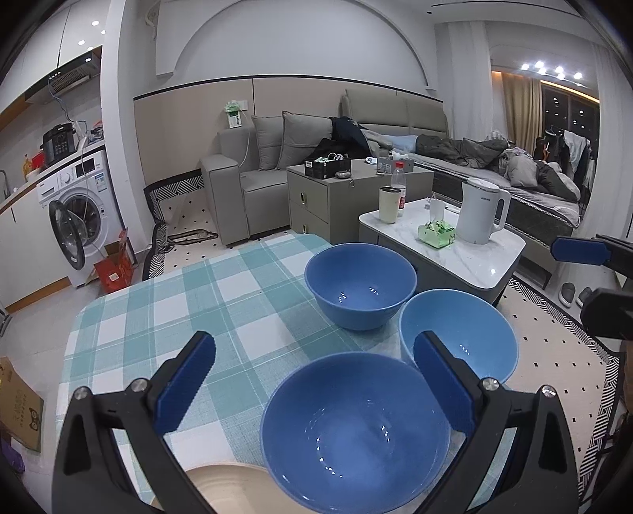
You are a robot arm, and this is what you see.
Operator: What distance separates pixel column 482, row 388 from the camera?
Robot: 0.06 m
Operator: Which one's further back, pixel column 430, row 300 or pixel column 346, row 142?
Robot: Pixel column 346, row 142
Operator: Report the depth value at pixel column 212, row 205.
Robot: 1.46 m
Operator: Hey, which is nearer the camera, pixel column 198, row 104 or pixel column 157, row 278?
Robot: Pixel column 157, row 278
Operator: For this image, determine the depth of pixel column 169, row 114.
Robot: 1.43 m
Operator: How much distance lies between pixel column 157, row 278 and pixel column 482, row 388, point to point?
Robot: 0.61 m
